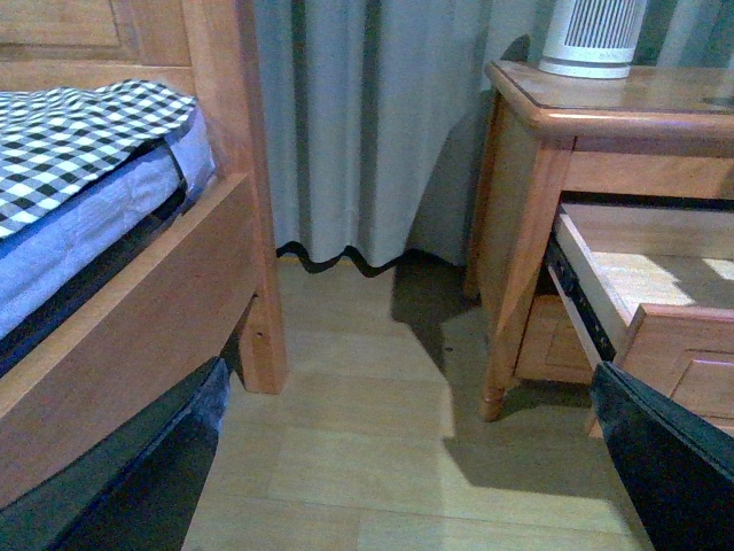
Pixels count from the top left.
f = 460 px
Question: The spot at pixel (544, 67) from the nightstand at (539, 172), distance? Round it.
Answer: Approximately 0.29 m

Question: How far does the camera sit from the spot at pixel (229, 450)? Round it.
Answer: Approximately 0.67 m

Question: What's the as-the-crow-flies distance from the spot at pixel (229, 450) to the spot at pixel (646, 424)? Round it.
Answer: Approximately 0.68 m

Question: need distance the spot at pixel (606, 194) to the spot at pixel (462, 312)
Round it.
Answer: Approximately 0.48 m

Question: So how far away from us is the nightstand at (539, 172) in this picture? Round it.
Answer: Approximately 0.50 m

